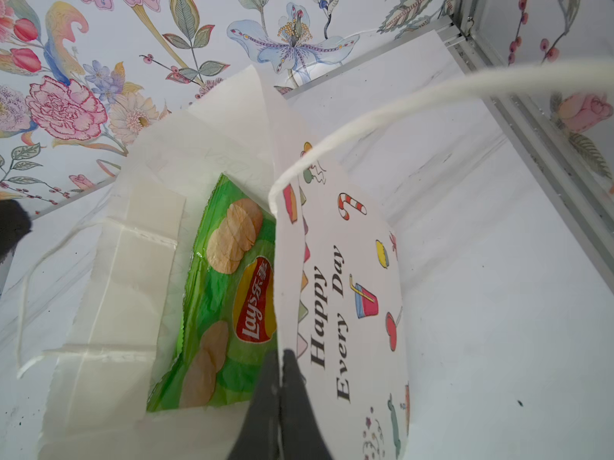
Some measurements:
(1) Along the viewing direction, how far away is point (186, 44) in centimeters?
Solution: 42.1 centimeters.
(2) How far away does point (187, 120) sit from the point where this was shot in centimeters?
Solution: 16.9 centimeters.
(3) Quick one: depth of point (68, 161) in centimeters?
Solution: 55.4 centimeters.
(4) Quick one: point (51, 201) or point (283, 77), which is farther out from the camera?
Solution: Point (51, 201).
